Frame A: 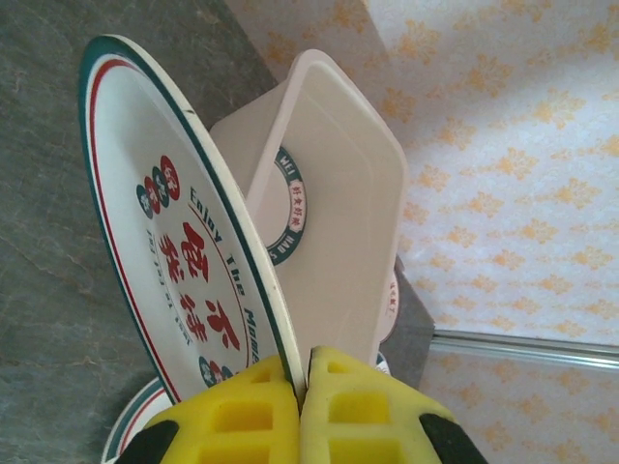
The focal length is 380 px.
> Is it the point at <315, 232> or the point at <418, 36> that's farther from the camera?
It would be the point at <315, 232>.
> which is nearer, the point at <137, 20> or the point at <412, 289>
It's the point at <137, 20>.
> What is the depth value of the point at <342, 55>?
It's roughly 52.6 centimeters from the lens.
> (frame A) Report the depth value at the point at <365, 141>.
49.9 centimeters, roughly.
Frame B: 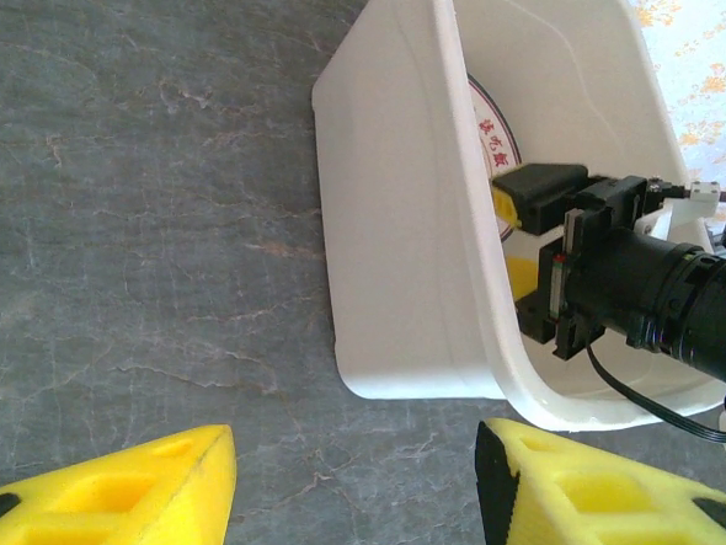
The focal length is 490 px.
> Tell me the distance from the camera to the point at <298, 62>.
Looks like 42.1 centimeters.
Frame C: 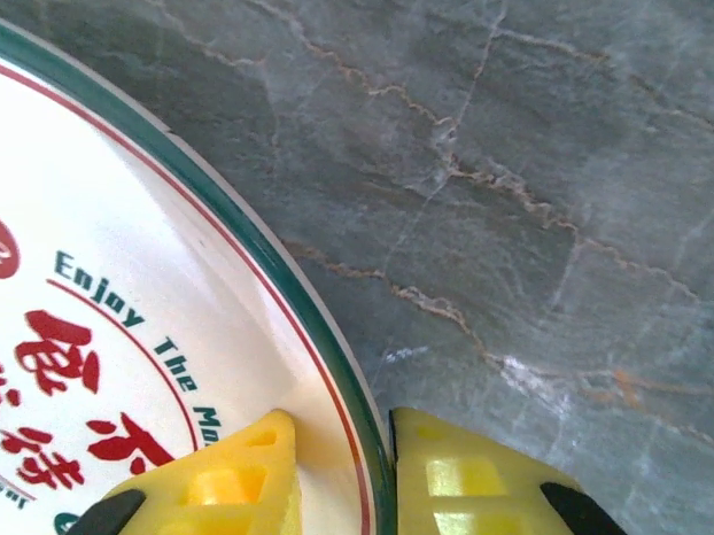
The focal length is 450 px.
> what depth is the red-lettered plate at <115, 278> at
Close to 8.8 centimeters.
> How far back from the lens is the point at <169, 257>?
I'd say 8.2 centimeters.
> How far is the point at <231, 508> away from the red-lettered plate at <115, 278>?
Close to 5.2 centimeters.
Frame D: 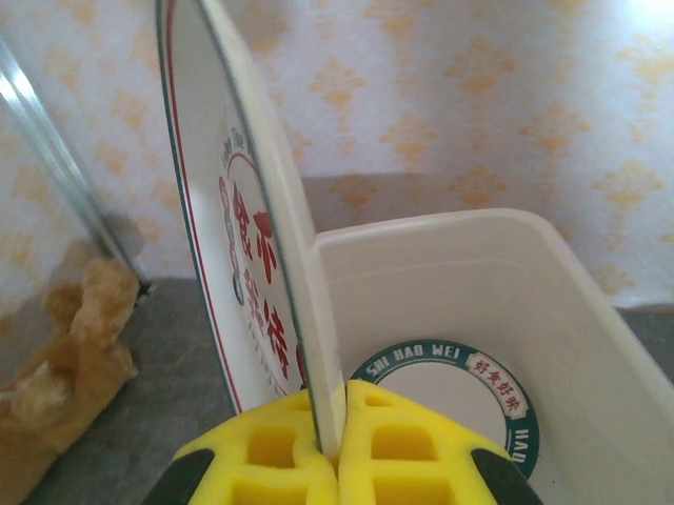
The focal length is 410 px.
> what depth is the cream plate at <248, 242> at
The camera is 15.2 centimeters from the cream plate at <248, 242>.
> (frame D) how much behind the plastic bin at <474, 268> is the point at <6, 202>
It's 14.2 centimeters farther away.
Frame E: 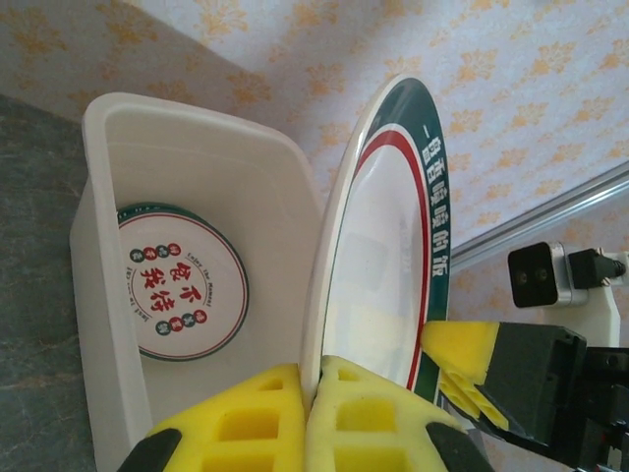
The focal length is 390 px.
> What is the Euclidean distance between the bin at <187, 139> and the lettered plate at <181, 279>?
Best guess: 16.0 centimeters.
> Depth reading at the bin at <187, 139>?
I'd estimate 38.4 centimeters.
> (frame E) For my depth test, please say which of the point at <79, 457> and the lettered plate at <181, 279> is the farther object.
The lettered plate at <181, 279> is further.
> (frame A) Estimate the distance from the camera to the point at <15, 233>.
33.7 centimeters.
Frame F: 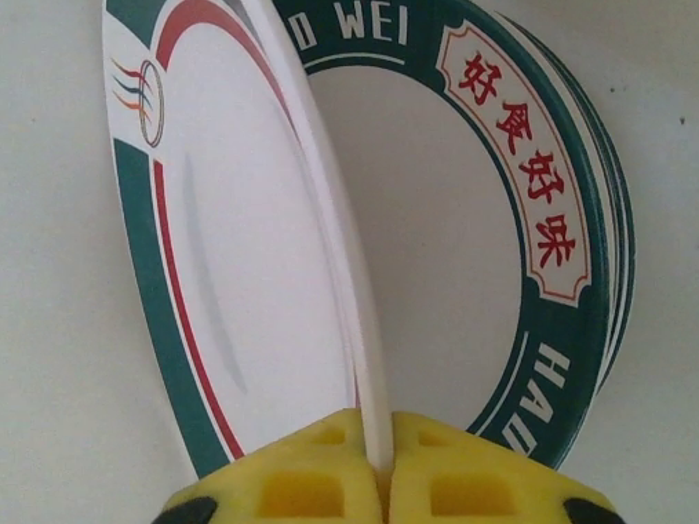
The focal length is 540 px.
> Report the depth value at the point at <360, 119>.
It's roughly 17.8 centimeters from the lens.
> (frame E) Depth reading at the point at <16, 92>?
The camera is 44.1 centimeters from the point at <16, 92>.
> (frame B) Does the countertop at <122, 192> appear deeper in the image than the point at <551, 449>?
Yep.
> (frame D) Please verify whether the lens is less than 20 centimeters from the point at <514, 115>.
Nope.
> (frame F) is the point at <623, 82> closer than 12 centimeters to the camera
Nope.
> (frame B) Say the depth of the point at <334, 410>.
Maybe 34.8 centimeters.
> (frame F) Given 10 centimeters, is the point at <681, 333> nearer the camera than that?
Nope.
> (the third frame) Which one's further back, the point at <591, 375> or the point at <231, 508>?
Looks like the point at <591, 375>.
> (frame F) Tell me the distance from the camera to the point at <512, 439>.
Its depth is about 15.0 centimeters.
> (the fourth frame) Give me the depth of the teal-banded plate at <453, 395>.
Estimated at 40.2 centimeters.
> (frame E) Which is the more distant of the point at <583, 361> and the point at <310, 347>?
The point at <583, 361> is farther.
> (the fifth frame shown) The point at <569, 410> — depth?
It's 19.1 centimeters away.
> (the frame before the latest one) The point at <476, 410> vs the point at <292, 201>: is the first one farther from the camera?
Nope.
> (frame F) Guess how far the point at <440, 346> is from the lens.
Estimated at 16.9 centimeters.
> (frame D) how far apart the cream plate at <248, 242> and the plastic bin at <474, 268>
About 29.8 centimeters, straight-line.
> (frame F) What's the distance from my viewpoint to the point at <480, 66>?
The depth is 14.2 centimeters.
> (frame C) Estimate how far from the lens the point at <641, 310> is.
Close to 8.2 centimeters.
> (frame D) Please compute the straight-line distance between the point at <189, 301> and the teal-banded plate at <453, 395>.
Somewhere around 42.9 centimeters.
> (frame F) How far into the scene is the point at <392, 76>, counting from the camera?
Maybe 16.5 centimeters.
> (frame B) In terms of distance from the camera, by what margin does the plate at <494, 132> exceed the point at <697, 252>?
Approximately 21.7 centimeters.
